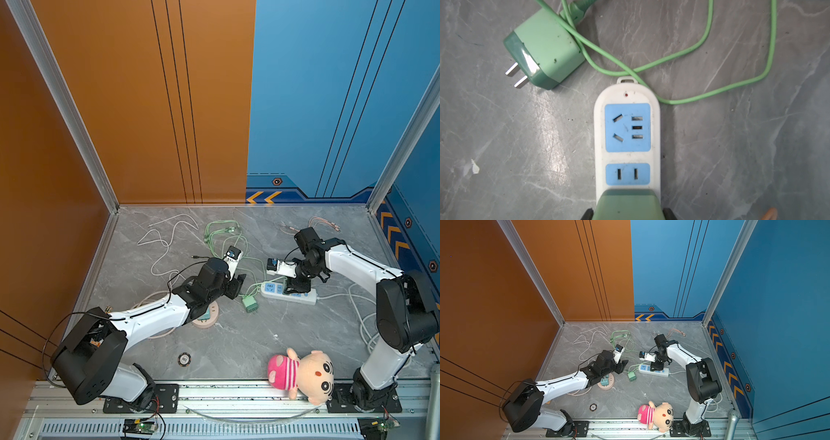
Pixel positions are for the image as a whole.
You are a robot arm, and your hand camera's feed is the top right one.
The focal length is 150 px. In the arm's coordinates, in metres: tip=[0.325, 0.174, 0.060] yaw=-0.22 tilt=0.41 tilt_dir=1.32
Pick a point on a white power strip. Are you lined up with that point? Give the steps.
White power strip: pixel (600, 138)
Spot straight below the gripper: (630, 217)
Gap right in the picture ≈ -0.023 m
Gap up in the picture ≈ 0.044 m
Picture right, in the arm's axes = (cos(yaw), sin(yaw)) = (cos(-0.22), sin(-0.22)) = (0.976, -0.218)
Picture up, in the arm's axes = (-sin(yaw), cos(yaw)) = (0.218, 0.976)
Move = gap right × picture right + gap up × picture up = -0.023 × (0.976, -0.218) + 0.044 × (0.218, 0.976) = (-0.013, 0.048) m
Goal = tip + move = (0.325, 0.174) + (-0.013, 0.048) = (0.312, 0.222) m
Length of the move = √((-0.013)² + 0.048²) = 0.050 m
Lined up (within 0.02 m)? 0.050 ≥ 0.02, so no
